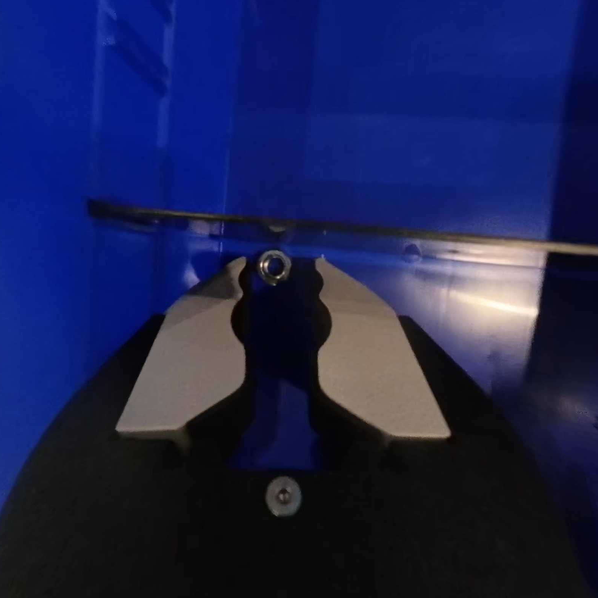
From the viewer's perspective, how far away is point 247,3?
5.42 inches

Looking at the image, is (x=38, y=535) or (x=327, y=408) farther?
(x=327, y=408)

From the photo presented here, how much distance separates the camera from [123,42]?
0.256 ft

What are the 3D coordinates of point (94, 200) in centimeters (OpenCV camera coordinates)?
(-5.4, -2.6, 7.6)

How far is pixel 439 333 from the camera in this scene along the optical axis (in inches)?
5.76

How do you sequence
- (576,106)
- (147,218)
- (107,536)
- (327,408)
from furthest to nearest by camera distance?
(576,106) → (147,218) → (327,408) → (107,536)

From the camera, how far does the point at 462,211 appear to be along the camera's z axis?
0.139m

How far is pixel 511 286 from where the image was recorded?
5.54 inches

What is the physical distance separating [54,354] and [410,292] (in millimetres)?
135

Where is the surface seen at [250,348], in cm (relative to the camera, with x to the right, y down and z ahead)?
(-2.6, 2.5, 15.7)

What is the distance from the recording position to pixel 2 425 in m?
0.064

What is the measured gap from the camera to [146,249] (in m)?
0.099

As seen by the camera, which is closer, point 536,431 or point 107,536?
point 107,536

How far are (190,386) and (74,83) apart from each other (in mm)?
77

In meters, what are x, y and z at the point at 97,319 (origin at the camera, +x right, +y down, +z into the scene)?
(-0.058, 0.006, 0.084)

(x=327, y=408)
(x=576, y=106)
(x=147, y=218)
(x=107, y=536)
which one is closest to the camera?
(x=107, y=536)

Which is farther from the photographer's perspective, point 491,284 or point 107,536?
point 491,284

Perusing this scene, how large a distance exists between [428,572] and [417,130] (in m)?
0.151

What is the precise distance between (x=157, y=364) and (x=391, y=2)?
0.177m

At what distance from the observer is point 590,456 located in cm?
14.4

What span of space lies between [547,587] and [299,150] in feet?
0.498

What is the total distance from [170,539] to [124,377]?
0.039 m

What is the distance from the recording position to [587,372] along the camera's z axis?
0.141 meters
